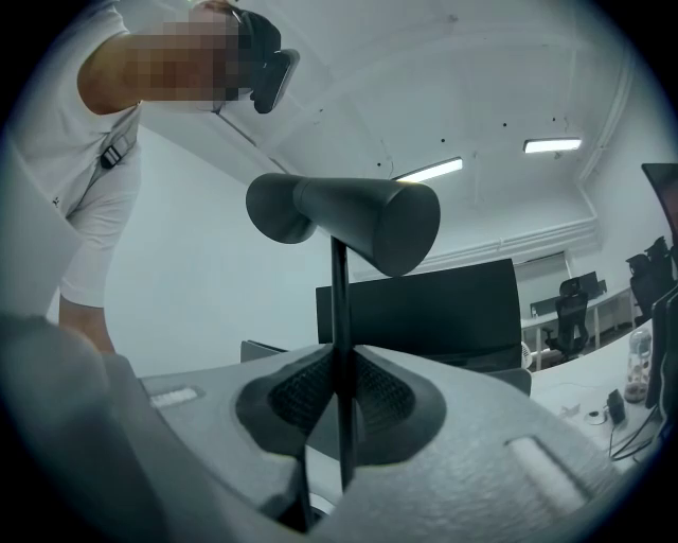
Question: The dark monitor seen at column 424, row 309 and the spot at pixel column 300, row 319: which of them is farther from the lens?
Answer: the spot at pixel column 300, row 319

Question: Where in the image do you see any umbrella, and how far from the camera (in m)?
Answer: I can't see the umbrella here.

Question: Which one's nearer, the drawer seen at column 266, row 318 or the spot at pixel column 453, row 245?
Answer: I can't see the drawer here.

